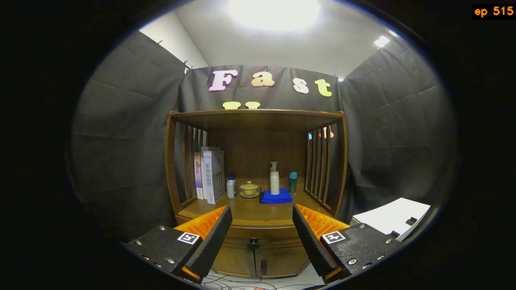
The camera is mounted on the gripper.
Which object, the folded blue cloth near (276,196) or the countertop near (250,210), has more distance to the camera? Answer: The folded blue cloth
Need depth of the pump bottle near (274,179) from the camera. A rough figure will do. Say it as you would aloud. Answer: Six hundred six millimetres
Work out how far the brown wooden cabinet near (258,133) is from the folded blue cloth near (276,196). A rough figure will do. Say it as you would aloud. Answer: Three hundred seventy-eight millimetres
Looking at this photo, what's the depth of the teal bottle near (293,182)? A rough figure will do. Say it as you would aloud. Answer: Five hundred ninety-four millimetres
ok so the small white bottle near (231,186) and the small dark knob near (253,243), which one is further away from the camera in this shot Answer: The small white bottle
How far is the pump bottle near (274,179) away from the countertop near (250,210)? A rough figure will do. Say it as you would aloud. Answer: Two hundred eleven millimetres
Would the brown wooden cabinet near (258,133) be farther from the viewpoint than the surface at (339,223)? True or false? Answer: True
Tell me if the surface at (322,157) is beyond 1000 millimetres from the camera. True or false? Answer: False
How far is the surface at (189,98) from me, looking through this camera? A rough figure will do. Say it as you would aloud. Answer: One thousand fifty-two millimetres
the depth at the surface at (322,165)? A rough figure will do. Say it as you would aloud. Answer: Four hundred eighty-three millimetres
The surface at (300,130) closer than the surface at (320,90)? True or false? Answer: True
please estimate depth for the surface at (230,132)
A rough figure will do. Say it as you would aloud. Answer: Six hundred ninety-two millimetres
